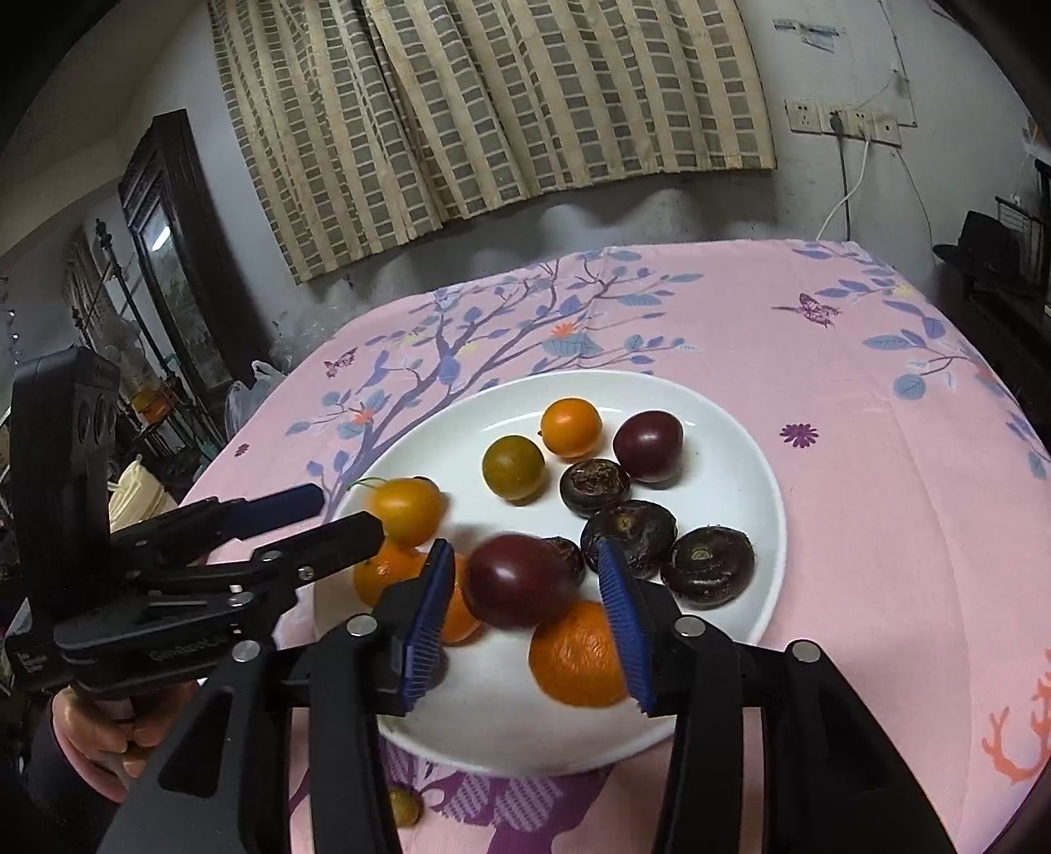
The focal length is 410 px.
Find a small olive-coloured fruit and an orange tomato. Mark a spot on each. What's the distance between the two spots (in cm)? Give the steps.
Small olive-coloured fruit: at (512, 464), depth ≈ 23.1 cm
Orange tomato: at (571, 425), depth ≈ 24.1 cm
Gap in the image plane ≈ 4.1 cm
Depth gap = 24.1 - 23.1 = 1.0 cm
Straight-line distance = sqrt(gap in the image plane^2 + depth gap^2) = sqrt(4.1^2 + 1.0^2) = 4.2 cm
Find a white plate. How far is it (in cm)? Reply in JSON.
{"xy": [487, 719], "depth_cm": 14.8}
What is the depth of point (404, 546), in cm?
20.3
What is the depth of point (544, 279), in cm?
52.2
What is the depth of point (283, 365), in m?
1.410
